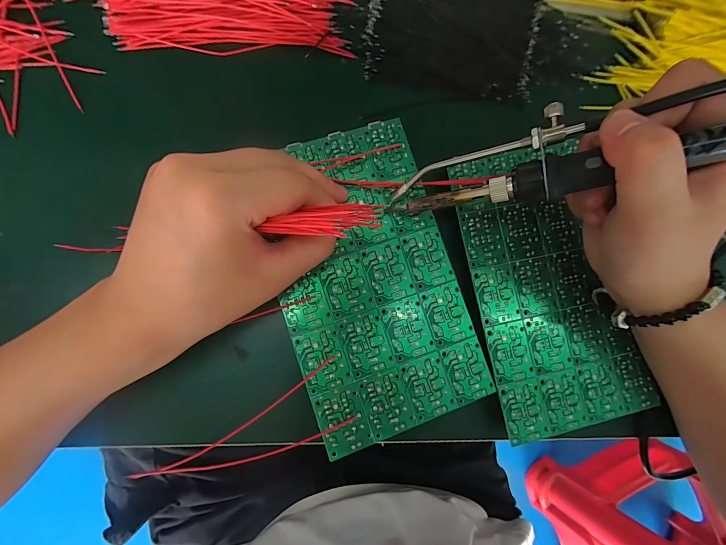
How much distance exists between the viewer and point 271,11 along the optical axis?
0.682ft

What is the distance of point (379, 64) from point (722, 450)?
1.019ft

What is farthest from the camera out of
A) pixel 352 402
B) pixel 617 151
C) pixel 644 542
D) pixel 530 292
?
pixel 644 542

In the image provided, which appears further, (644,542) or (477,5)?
(644,542)

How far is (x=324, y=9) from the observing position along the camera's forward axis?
21.1 cm

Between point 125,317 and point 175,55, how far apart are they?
17.1cm

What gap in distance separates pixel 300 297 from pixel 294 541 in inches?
9.71

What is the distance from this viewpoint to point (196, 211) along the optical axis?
12.6 cm

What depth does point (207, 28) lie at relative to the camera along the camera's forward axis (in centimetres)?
20.8

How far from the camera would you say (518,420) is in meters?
0.20

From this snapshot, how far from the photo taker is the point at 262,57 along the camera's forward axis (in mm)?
219

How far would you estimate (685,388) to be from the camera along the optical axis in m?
0.19

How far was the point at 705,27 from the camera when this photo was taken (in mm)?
247

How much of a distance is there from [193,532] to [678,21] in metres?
0.57

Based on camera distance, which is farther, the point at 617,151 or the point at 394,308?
the point at 394,308

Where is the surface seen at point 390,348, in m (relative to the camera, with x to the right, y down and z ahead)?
(0.016, 0.044, 0.195)

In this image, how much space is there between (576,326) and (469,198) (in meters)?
0.11

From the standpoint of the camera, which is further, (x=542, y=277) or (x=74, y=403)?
(x=542, y=277)

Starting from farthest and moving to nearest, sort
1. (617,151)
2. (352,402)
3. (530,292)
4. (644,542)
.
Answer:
(644,542) > (530,292) > (352,402) > (617,151)

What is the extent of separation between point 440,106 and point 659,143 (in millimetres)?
136

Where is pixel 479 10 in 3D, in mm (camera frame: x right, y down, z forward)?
(76, -170, 220)

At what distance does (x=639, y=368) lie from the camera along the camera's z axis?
0.692 ft

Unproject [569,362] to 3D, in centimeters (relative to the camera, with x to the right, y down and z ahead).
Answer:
(12.7, 5.5, 20.8)
